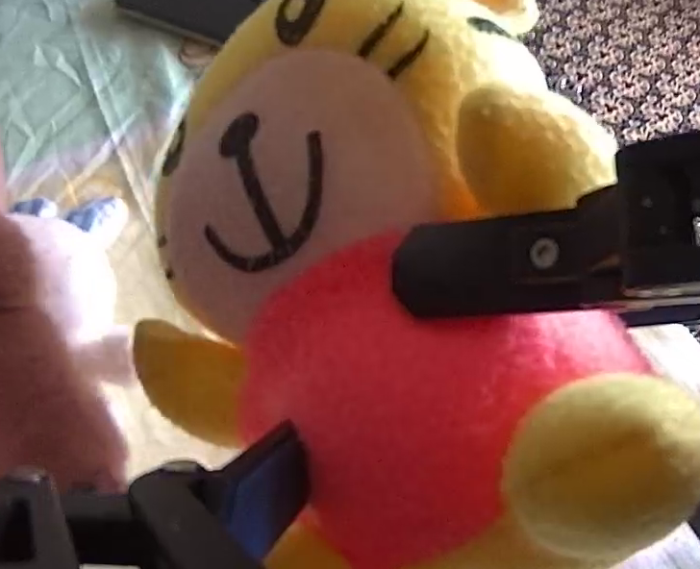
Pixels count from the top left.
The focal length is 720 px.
the spot at pixel (530, 233) camera distance: 10.5 cm.
depth reading for the spot at pixel (125, 60): 41.1 cm.
range the spot at pixel (596, 485) to the spot at pixel (116, 80): 38.3 cm.
est. distance the spot at pixel (637, 164) to the spot at pixel (530, 233): 3.2 cm.
